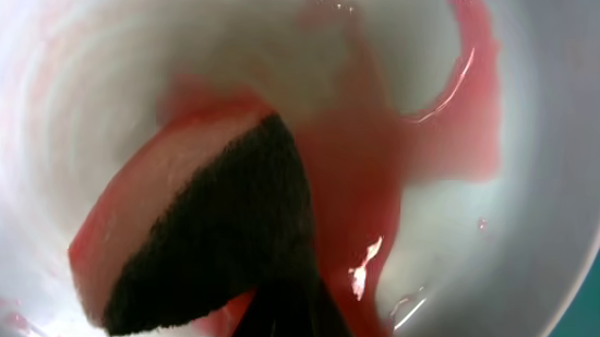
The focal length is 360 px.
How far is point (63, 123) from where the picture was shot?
8.9 centimetres

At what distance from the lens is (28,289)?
0.107 meters

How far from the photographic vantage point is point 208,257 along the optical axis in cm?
7.8

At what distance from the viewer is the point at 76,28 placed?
8.2 cm

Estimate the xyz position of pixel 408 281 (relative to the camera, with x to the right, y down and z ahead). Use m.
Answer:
(0.031, 0.033, 0.103)

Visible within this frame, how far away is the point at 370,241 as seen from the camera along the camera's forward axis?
0.098 metres

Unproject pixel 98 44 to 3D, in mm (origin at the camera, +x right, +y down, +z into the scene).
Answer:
(-48, -30, 83)

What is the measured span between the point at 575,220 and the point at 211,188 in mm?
93

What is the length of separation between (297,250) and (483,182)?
52 mm

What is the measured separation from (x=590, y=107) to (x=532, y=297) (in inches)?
2.08

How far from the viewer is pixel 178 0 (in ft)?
0.261

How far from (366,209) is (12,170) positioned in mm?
96

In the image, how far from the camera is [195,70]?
0.084 meters

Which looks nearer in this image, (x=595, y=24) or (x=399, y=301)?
(x=595, y=24)

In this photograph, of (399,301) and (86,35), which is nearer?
(86,35)

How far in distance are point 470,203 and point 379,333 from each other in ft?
0.155

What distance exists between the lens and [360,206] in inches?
3.72

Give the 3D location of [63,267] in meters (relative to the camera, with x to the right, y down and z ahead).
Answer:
(-0.070, 0.030, 0.103)

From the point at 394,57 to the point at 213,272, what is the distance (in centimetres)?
6.4

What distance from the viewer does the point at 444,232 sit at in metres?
0.099
